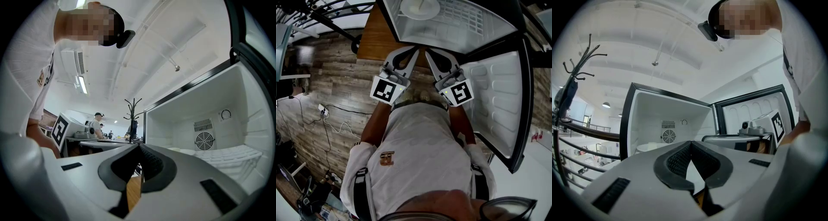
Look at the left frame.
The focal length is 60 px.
Question: Give me the range from the camera to the coat rack seen at (132, 108).
Answer: I'd estimate 4.5 feet.

Question: Is pixel (106, 75) nearer to the point the photo was taken from than pixel (168, 65)? Write 1 for yes and 0 for no.
Answer: 0

Question: What's the depth of pixel (111, 103) in this frame?
Answer: It's 18.9 feet away.

Question: Check: pixel (190, 112) nearer than 2 feet to camera? Write 1 for yes and 0 for no.
Answer: 1

